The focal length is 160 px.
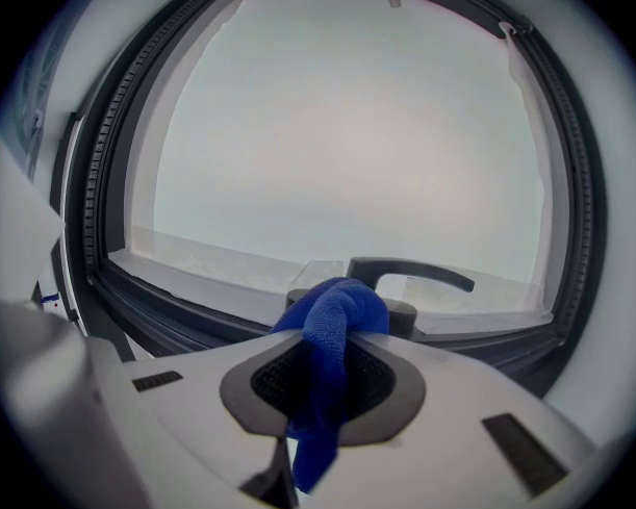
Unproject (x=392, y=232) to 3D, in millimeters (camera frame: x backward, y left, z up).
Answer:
(-145, -74, 22)

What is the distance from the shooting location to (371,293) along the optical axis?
10.5 centimetres

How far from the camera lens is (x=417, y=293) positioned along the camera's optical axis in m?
0.152

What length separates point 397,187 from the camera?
0.138m

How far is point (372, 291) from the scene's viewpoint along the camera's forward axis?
0.106 metres

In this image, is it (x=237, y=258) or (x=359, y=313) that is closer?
(x=359, y=313)

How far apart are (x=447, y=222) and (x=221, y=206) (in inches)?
9.82

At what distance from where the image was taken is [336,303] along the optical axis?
0.092m

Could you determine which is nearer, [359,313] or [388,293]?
[359,313]

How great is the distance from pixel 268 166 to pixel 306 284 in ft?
0.426

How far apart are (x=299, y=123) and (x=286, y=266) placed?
0.502 ft

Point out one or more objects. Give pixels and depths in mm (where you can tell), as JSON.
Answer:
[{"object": "dark window handle", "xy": [409, 268]}, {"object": "blue cloth", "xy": [329, 325], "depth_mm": 82}]

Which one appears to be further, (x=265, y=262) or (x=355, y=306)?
(x=265, y=262)

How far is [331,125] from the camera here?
134 millimetres

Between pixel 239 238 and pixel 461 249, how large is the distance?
0.819 feet

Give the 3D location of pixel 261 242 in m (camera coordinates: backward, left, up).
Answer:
(-0.161, 0.059, 0.013)

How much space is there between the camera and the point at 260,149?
0.475 ft

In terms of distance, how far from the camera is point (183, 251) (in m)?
0.174
